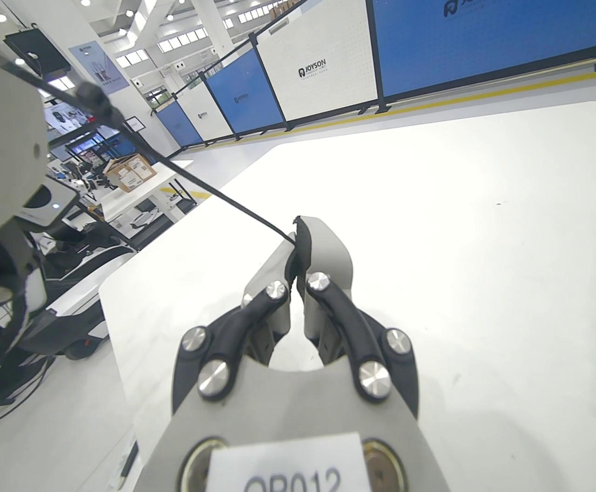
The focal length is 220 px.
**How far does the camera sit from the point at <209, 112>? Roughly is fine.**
The depth is 353 centimeters.

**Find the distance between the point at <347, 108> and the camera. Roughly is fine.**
Estimated at 237 centimeters.

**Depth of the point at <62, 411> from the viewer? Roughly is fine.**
Looks like 109 centimeters.

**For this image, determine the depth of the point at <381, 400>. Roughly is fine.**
About 5 centimeters from the camera.

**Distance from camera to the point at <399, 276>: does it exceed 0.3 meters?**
no

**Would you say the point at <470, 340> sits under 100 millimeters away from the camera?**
no

